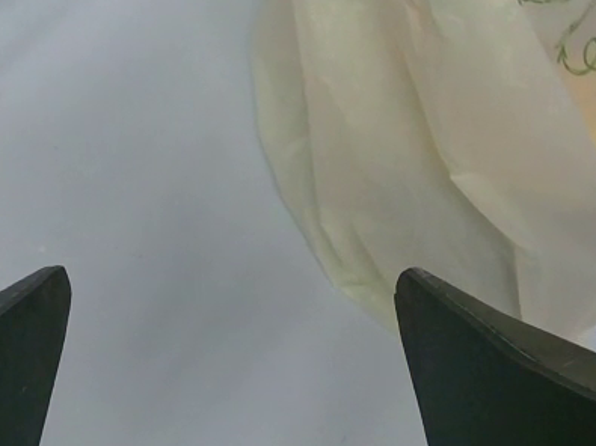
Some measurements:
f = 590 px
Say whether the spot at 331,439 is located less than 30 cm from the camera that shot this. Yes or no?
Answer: no
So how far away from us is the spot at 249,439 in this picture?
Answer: approx. 36.5 cm
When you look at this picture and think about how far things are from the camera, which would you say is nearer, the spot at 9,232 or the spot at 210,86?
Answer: the spot at 9,232
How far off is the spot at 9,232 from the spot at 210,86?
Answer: approx. 16.6 cm
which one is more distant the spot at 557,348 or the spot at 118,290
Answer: the spot at 118,290
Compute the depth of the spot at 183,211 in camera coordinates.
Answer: approx. 38.5 cm
